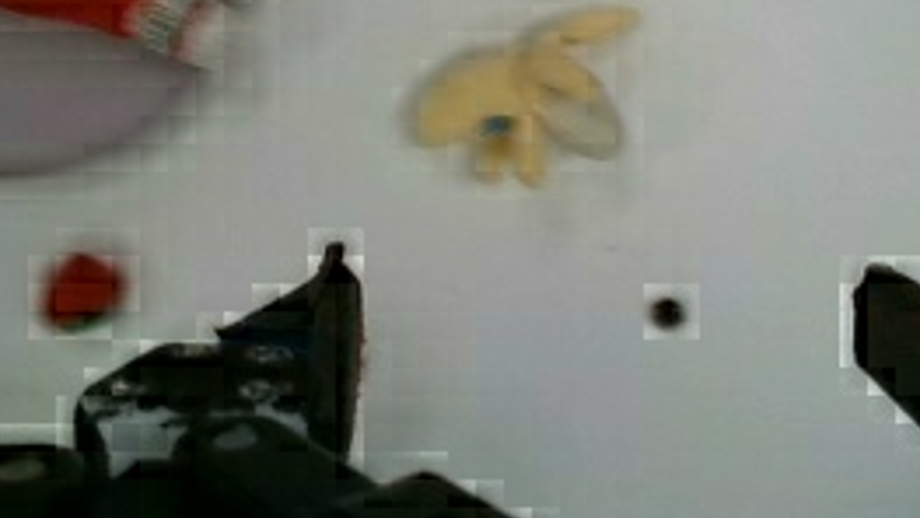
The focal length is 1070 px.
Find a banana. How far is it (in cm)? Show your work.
Position in the image: (519, 106)
Edge pixels: (509, 40), (553, 150)
Size in the image = √((553 - 509)² + (150 - 40)²) = 118 px
True size ≈ 6.7 cm
Depth = focal length × true size / size in the image = 1070 × 6.7 / 118 = 60.8 cm
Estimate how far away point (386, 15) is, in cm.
60.6
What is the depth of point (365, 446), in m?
0.592
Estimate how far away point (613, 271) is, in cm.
60.1
